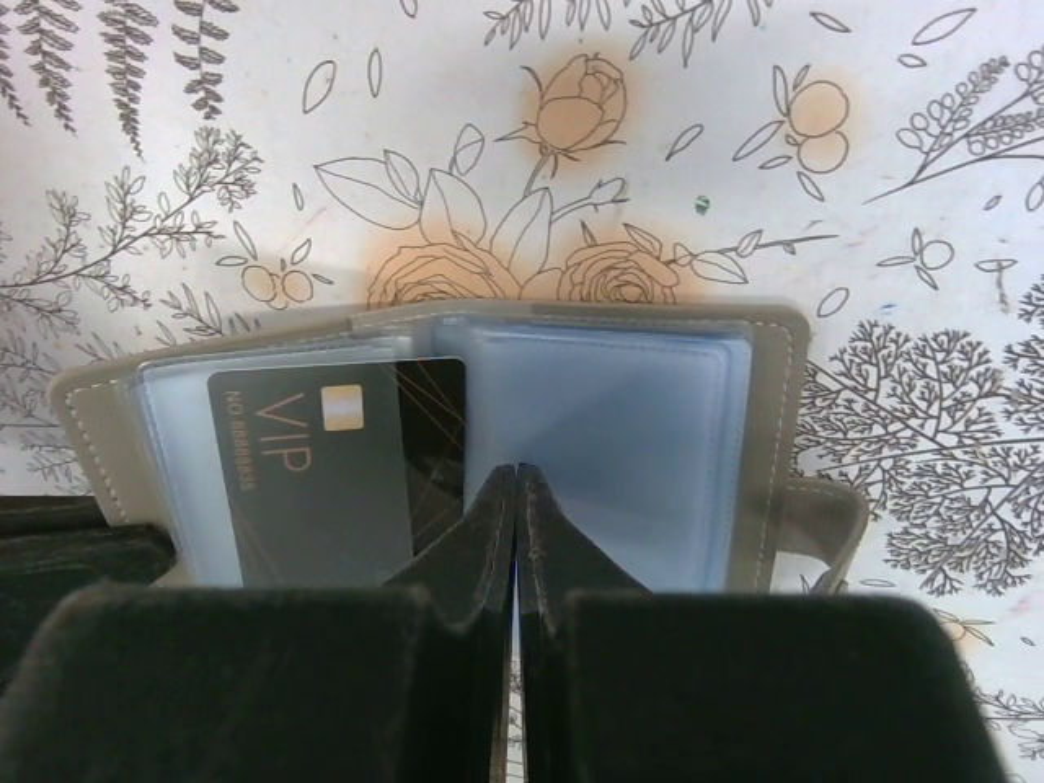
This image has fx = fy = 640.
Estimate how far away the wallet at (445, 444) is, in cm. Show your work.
Actual size ≈ 15.1 cm
Edges: (72, 442), (789, 447)
Apparent size = √((789 − 72)² + (447 − 442)²) = 717 px
Distance = focal length × actual size / apparent size = 640 × 15.1 / 717 = 13.5 cm
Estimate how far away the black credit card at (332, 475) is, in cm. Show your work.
Actual size ≈ 5.3 cm
Edges: (225, 481), (461, 468)
Apparent size = √((461 − 225)² + (481 − 468)²) = 236 px
Distance = focal length × actual size / apparent size = 640 × 5.3 / 236 = 14.4 cm
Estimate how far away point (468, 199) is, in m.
0.14
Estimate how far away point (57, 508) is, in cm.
13.5
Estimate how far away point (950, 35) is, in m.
0.11
